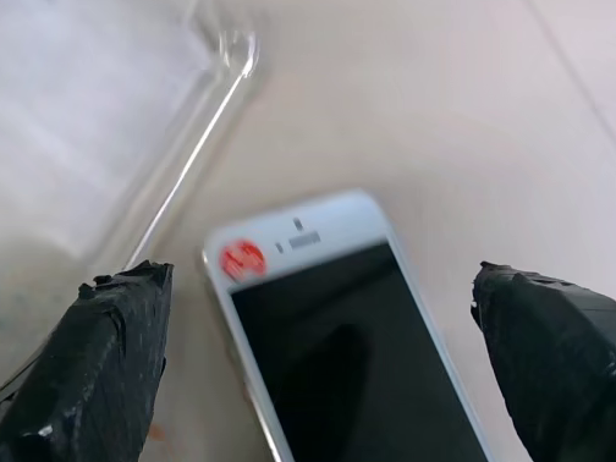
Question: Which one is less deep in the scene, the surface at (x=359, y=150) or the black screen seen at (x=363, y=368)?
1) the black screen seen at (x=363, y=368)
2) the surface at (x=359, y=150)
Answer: 1) the black screen seen at (x=363, y=368)

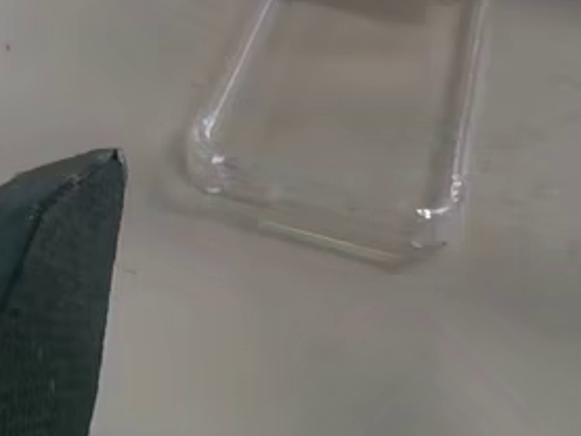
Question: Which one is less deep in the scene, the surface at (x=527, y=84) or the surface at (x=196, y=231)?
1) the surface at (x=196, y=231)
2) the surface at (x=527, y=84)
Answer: 1) the surface at (x=196, y=231)

